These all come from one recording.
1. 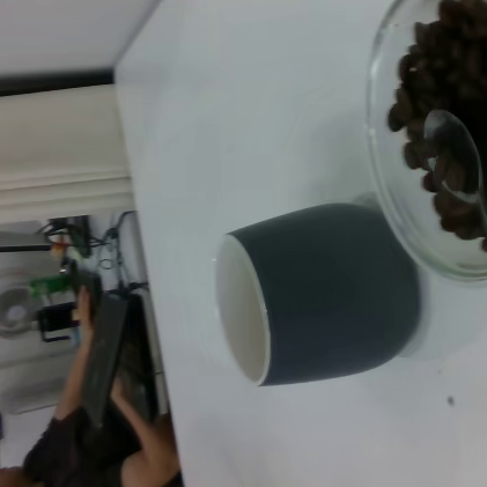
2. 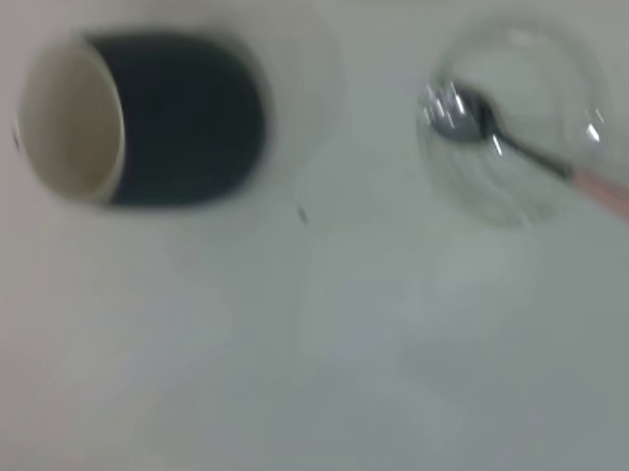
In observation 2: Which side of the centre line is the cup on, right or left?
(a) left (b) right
(a) left
